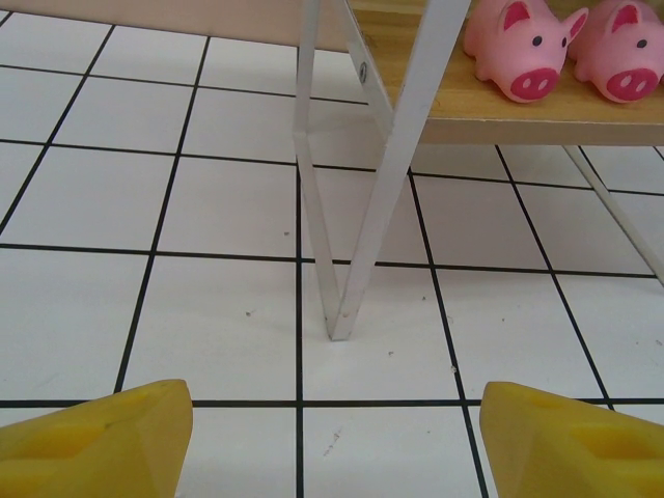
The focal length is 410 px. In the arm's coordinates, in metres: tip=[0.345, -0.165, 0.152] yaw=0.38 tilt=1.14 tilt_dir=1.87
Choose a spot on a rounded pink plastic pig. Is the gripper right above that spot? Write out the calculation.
Rounded pink plastic pig: at (616, 52)
Going straight down, the gripper lands at: (284, 495)
Offset right in the picture ~ 0.101 m
Offset up in the picture ~ 0.122 m
Picture right, in the arm's axes = (cos(yaw), sin(yaw)) = (cos(0.38), sin(0.38)) = (0.929, 0.371)
Picture up, in the arm's axes = (-sin(yaw), cos(yaw)) = (-0.371, 0.929)
Move = offset right * picture right + offset up * picture up = 0.101 * (0.929, 0.371) + 0.122 * (-0.371, 0.929) = (0.049, 0.151) m
New position = tip + move = (0.345, -0.165) + (0.049, 0.151) = (0.394, -0.014) m
Distance to move = sqrt(0.049**2 + 0.151**2) = 0.159 m
Lined up (within 0.02 m)? 0.159 >= 0.02, so no
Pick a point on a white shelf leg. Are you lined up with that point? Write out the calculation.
White shelf leg: at (328, 285)
Going straight down, the gripper lands at: (284, 495)
Offset right in the picture ~ 0.021 m
Offset up in the picture ~ 0.125 m
Picture right, in the arm's axes = (cos(yaw), sin(yaw)) = (cos(0.38), sin(0.38)) = (0.929, 0.371)
Picture up, in the arm's axes = (-sin(yaw), cos(yaw)) = (-0.371, 0.929)
Move = offset right * picture right + offset up * picture up = 0.021 * (0.929, 0.371) + 0.125 * (-0.371, 0.929) = (-0.027, 0.124) m
New position = tip + move = (0.345, -0.165) + (-0.027, 0.124) = (0.318, -0.041) m
Distance to move = sqrt((-0.027)**2 + 0.124**2) = 0.127 m
Lined up (within 0.02 m)? 0.127 >= 0.02, so no
